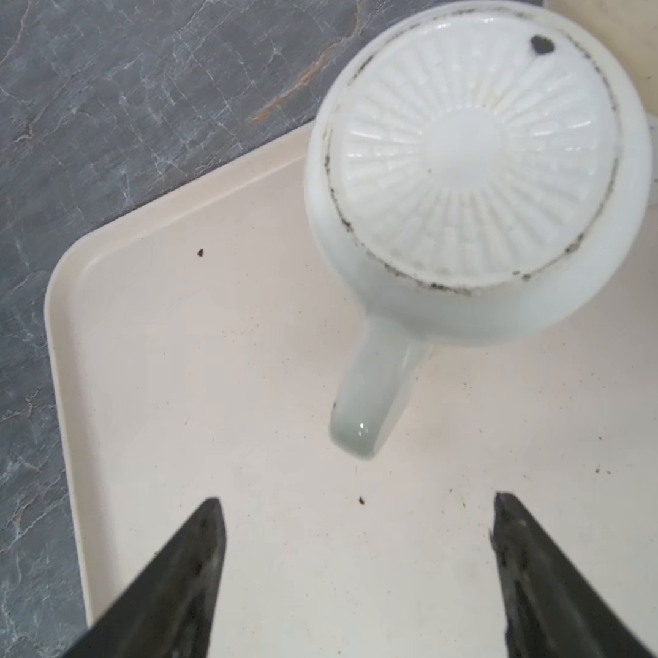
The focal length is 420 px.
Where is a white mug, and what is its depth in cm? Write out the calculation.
Pixel: (480, 151)
Edges: (344, 68), (534, 332)
Apparent span = √((534 - 344)² + (332 - 68)²) = 325 px
Physical span ≈ 8.5 cm
Depth = focal length × physical span / apparent span = 420 × 8.5 / 325 = 11.0 cm
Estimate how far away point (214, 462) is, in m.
0.196
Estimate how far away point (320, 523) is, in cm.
18.1
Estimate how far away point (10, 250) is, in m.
0.253
